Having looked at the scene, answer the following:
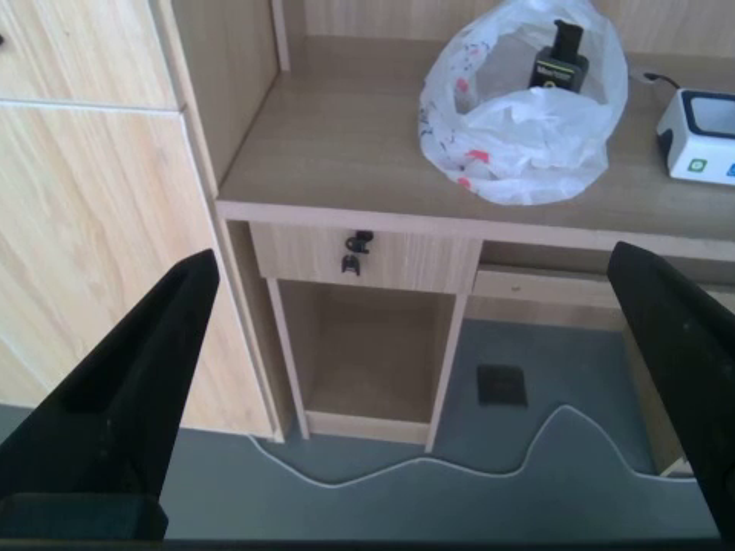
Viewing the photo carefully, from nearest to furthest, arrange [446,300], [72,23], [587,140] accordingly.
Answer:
[72,23], [587,140], [446,300]

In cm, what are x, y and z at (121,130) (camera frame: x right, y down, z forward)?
(-23.8, -14.1, 49.1)

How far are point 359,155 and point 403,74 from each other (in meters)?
0.20

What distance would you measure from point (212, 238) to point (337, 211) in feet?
0.51

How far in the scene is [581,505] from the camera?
93.6 centimetres

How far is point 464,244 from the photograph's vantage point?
1.862ft

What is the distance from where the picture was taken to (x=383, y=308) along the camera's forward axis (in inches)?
42.35

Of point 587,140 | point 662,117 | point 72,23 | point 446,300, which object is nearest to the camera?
point 72,23

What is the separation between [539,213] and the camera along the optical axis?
1.763 ft

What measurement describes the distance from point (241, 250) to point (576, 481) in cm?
78.0

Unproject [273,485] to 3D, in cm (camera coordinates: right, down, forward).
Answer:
(-17.5, 39.8, 94.6)

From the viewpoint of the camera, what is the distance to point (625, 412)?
1.05 metres

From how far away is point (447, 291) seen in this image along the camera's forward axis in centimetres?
62.5

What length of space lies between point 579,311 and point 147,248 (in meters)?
0.93

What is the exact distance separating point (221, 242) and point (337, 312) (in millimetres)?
493

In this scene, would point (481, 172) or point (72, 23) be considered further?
point (481, 172)

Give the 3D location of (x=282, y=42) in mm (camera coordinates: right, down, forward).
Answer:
(-115, -323, 699)

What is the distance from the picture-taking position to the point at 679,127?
1.898ft

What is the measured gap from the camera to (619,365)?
1115 millimetres

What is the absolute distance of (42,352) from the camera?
2.669ft

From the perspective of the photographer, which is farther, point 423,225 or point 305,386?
point 305,386

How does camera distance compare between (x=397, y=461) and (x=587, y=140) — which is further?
(x=397, y=461)

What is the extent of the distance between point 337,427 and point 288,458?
0.11 metres
